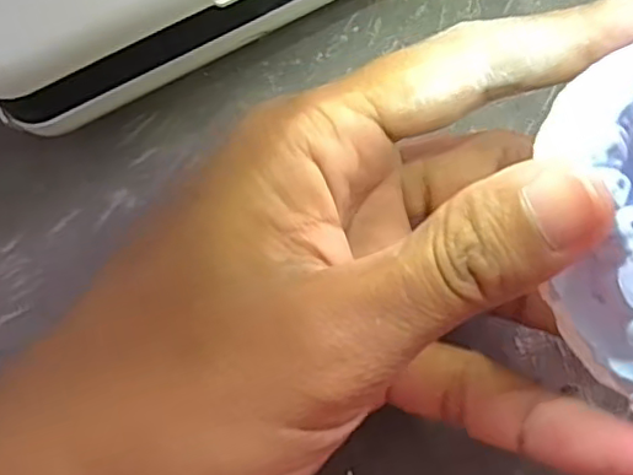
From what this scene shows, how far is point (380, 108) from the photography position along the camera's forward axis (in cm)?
14.0

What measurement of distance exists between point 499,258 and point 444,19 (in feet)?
0.37

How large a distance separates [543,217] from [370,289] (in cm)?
3.1

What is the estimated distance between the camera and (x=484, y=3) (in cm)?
20.8

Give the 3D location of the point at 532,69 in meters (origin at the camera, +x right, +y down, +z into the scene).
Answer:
(0.044, -0.034, 0.137)

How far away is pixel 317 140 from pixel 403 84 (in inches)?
0.82

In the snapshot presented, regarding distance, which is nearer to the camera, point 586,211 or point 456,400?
point 586,211

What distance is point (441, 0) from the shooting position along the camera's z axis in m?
0.21

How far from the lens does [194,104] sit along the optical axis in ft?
0.69

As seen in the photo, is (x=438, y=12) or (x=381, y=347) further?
(x=438, y=12)

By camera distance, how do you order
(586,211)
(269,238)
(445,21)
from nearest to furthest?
1. (586,211)
2. (269,238)
3. (445,21)

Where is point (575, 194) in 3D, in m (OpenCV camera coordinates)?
(0.043, -0.007, 0.113)

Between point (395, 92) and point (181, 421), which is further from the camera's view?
point (395, 92)

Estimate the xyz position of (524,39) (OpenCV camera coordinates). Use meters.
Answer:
(0.042, -0.039, 0.136)

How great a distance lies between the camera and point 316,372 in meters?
0.12

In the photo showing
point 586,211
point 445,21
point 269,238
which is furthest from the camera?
point 445,21

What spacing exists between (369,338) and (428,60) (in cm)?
5.6

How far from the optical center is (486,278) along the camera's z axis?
0.400 ft

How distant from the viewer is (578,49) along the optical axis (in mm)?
135

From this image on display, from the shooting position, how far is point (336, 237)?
14.1cm

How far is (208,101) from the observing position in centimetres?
21.0

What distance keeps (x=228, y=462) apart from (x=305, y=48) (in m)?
0.13

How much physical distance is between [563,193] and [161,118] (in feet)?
0.43
